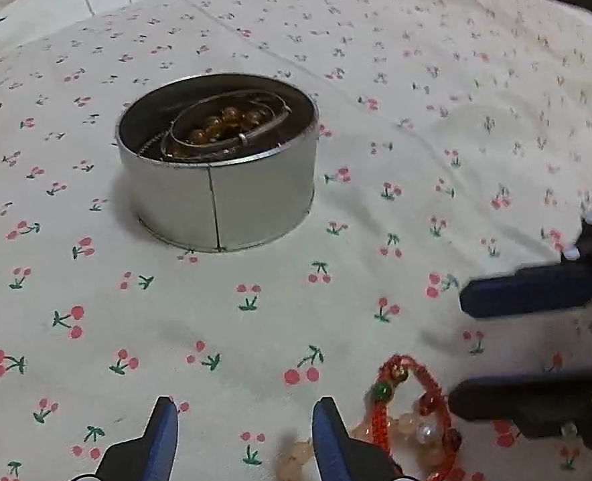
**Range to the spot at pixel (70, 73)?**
299 millimeters

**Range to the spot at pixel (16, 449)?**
119 millimeters

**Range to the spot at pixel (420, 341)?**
166 millimeters

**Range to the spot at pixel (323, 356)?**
158 millimeters

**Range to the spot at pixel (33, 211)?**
196 millimeters

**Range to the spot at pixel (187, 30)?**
348 millimeters

